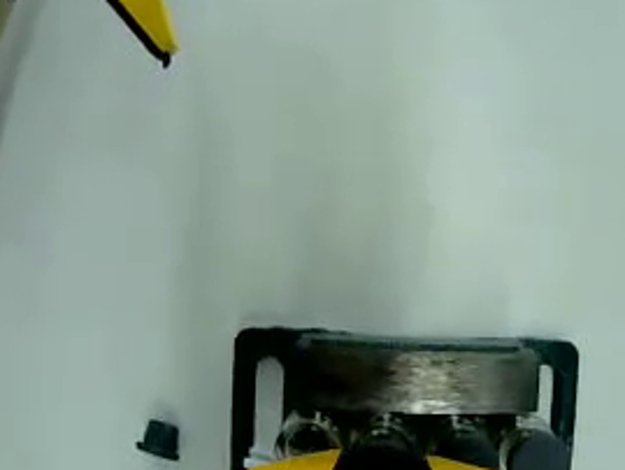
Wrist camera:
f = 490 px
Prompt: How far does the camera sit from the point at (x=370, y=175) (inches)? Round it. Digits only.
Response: 8

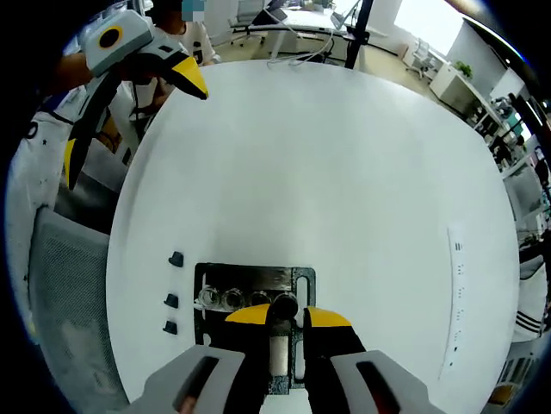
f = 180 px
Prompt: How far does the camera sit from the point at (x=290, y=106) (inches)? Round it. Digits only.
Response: 11

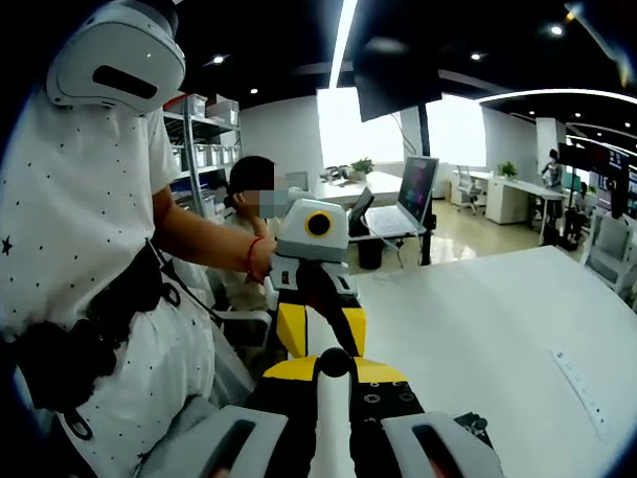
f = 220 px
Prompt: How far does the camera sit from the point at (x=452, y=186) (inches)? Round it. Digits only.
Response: 156

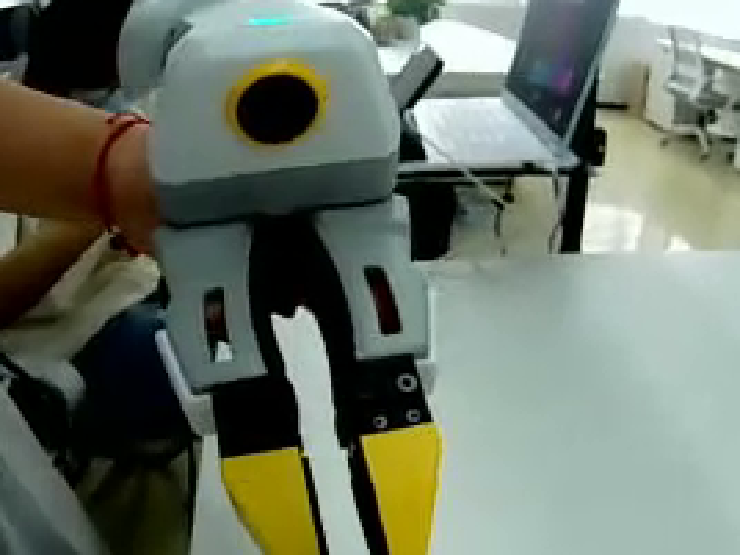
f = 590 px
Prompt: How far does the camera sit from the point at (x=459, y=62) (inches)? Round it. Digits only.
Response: 88

